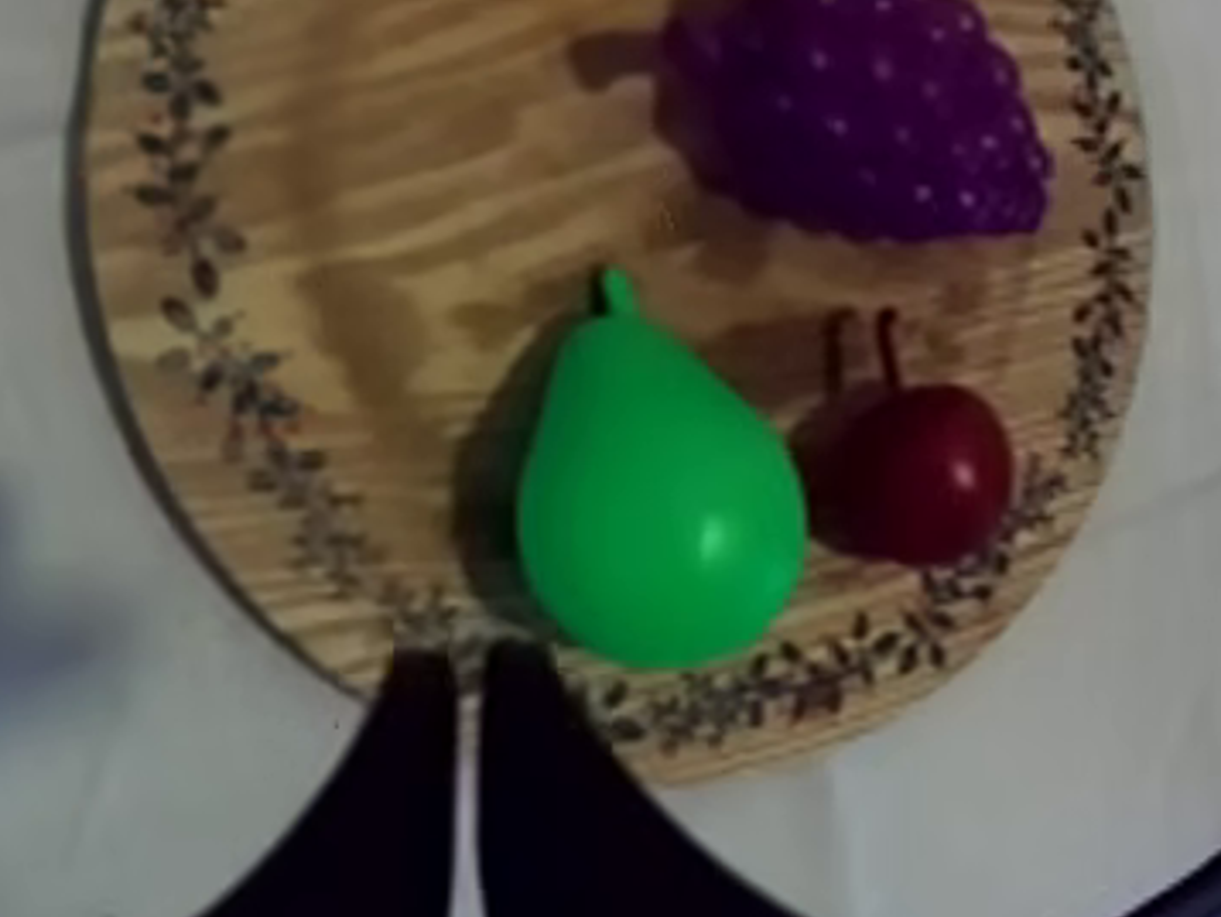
Measured across, the pear comes to 76 millimeters.
The camera is separated from the pear by 303 millimeters.
